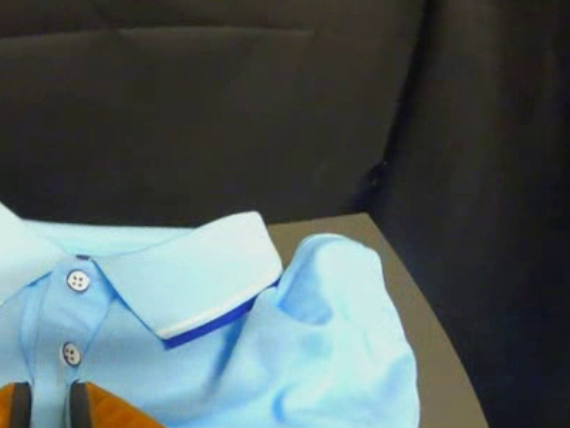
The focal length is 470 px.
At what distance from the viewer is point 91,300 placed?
18.5 centimetres

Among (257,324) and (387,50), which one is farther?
(387,50)

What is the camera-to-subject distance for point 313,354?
180 millimetres

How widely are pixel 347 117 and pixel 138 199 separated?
0.38m

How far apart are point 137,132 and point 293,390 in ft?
1.83

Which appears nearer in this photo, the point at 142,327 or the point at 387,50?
the point at 142,327

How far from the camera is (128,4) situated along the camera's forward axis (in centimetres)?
50.8

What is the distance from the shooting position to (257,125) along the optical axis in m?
0.72

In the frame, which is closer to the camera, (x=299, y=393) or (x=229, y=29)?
(x=299, y=393)

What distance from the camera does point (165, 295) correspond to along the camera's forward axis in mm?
193

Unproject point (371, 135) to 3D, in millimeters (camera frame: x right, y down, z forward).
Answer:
(165, -151, 824)

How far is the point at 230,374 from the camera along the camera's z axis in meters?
0.17

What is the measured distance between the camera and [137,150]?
0.66m

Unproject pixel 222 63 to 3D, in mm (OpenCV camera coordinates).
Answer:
(-74, -237, 620)

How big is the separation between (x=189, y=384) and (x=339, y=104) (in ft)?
2.15

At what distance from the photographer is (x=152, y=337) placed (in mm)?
179

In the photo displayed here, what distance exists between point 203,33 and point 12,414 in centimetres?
58.6
